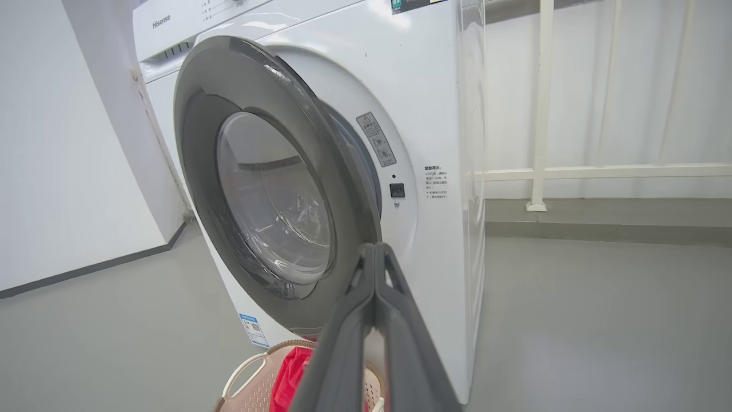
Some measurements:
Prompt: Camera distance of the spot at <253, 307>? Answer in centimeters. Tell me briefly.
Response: The distance between the lens and the spot at <253, 307> is 73.8 centimeters.

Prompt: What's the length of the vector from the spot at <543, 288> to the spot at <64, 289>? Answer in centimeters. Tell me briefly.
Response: The Euclidean distance from the spot at <543, 288> to the spot at <64, 289> measures 244.8 centimeters.

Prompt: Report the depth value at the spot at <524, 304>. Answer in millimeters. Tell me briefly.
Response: The depth of the spot at <524, 304> is 833 millimeters.

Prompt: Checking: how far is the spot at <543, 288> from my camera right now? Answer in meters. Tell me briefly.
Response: The camera sees the spot at <543, 288> at a depth of 0.881 meters.

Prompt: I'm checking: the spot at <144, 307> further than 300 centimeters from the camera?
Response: nope

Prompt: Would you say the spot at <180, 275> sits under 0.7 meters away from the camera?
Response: nope

